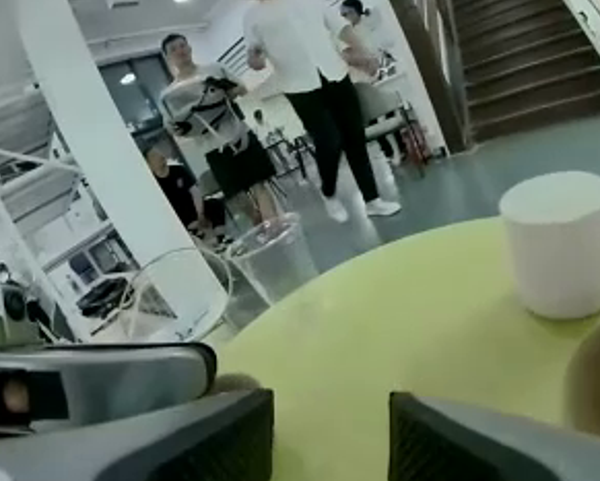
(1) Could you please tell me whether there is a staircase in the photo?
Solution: Yes, there is a staircase in the background.
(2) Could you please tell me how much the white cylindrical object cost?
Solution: I'm sorry, but I can't tell its price from the photo.
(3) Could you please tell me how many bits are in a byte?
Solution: Eight bits.
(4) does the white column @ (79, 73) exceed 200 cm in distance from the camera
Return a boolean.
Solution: false
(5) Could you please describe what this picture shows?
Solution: A gripper's dark jaws reach over a yellow-green table with a white cylindrical object on it, while several people and a staircase are visible in the tilted indoor background.
